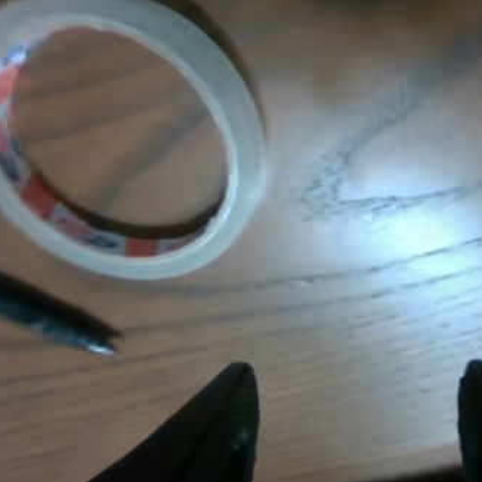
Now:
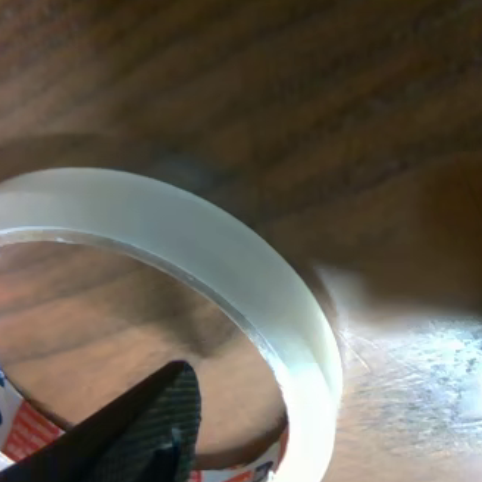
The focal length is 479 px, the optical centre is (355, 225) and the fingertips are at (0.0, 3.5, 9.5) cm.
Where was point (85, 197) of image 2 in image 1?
[116, 3]
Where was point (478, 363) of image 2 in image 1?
[351, 157]
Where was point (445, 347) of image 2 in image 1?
[331, 144]
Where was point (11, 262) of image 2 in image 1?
[44, 56]
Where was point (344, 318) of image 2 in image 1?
[272, 122]
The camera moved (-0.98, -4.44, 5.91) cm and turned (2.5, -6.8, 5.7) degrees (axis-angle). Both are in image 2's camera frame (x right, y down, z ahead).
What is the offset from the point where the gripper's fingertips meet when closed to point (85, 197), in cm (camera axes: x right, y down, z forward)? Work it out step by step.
In image 1: (116, 3)
Lens distortion: small
Corrected for the turn = (116, 3) rotated by (-2.5, 6.8, -5.7) degrees = (169, 59)
Shift in y = 59 - 197 = -138 px
Pixels from centre = 59 - 225 = -166 px
Depth = (focal length · move down - pixels from centre · move ahead) / shift = (479 · (-4.44) - (-166) · 5.91) / (-138) = (-2126.76 - (-981.06)) / (-138) = -1145.7 / (-138) = 8.3 cm
Right of the camera = (x - centre x) · depth / focal length = (85 - 355) · 8.3 / 479 = -4.7 cm
Down from the camera = (y - centre y) · depth / focal length = (197 - 225) · 8.3 / 479 = -0.5 cm
From the fingertips = (right, down, depth) - fingertips = (-4.7, -0.5, 8.3) - (0.0, 3.5, 9.5) = (-4.7, -4.0, -1.2) cm
Between the fingers? no
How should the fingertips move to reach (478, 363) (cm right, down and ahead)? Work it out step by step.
In image 1: (351, 157)
Lens distortion: small
Corrected for the turn = (351, 157) rotated by (-2.5, 6.8, -5.7) degrees = (402, 176)
Shift in y = 176 - 363 = -187 px
Pixels from centre = 176 - 225 = -49 px
Depth = (focal length · move down - pixels from centre · move ahead) / shift = (479 · (-4.44) - (-49) · 5.91) / (-187) = (-2126.76 - (-289.59)) / (-187) = -1837.17 / (-187) = 9.8 cm
Right of the camera = (x - centre x) · depth / focal length = (478 - 355) · 9.8 / 479 = 2.5 cm
Down from the camera = (y - centre y) · depth / focal length = (363 - 225) · 9.8 / 479 = 2.8 cm
From the fingertips = (right, down, depth) - fingertips = (2.5, 2.8, 9.8) - (0.0, 3.5, 9.5) = (2.5, -0.7, 0.3) cm
Between the fingers? maybe
